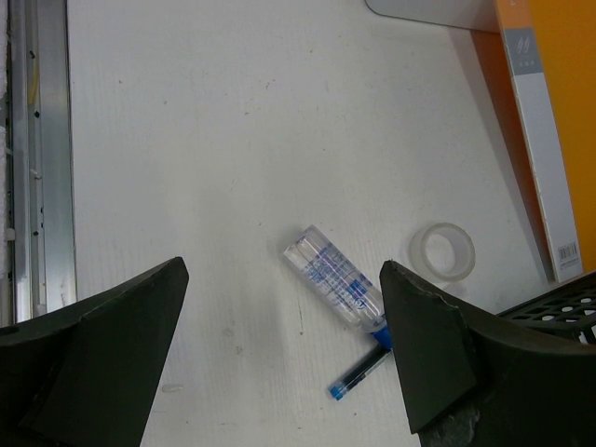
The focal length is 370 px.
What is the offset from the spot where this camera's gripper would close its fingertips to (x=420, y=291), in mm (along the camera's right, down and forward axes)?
(43, 2, -41)

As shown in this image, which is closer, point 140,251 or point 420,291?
point 420,291

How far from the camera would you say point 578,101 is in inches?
13.36

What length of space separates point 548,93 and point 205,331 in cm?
35.9

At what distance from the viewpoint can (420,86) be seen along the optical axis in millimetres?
350

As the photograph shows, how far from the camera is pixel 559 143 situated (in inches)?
12.87

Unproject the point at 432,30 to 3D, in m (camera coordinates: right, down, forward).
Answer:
(0.136, -0.202, 0.367)

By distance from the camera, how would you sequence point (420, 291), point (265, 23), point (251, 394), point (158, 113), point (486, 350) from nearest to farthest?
point (486, 350) → point (420, 291) → point (251, 394) → point (158, 113) → point (265, 23)

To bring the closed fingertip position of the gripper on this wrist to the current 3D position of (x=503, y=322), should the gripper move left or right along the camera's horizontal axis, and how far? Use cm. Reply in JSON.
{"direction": "right", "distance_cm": 5.6}

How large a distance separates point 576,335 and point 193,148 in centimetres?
29.8

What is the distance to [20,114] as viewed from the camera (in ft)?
0.90

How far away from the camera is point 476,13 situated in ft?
1.16

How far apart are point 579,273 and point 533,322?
0.349 feet

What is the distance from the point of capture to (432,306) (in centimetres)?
9.7

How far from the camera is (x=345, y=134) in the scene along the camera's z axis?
322 millimetres

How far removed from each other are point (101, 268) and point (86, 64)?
0.537 feet

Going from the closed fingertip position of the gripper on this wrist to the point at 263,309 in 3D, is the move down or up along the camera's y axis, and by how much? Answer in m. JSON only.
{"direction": "down", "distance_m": 0.044}

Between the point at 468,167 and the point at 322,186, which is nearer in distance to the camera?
the point at 322,186

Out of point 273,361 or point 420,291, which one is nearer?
point 420,291

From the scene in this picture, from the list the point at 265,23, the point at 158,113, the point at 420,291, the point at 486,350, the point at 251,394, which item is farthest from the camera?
the point at 265,23

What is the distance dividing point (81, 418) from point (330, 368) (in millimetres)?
220

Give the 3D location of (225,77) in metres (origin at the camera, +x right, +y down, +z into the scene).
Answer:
(-0.062, -0.129, 0.309)

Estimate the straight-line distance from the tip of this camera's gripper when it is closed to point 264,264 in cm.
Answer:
13.6

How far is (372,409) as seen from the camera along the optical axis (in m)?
0.28

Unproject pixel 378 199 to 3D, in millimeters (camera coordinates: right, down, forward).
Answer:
(69, -25, 315)

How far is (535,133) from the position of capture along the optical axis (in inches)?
12.56

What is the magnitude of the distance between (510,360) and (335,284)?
0.20m
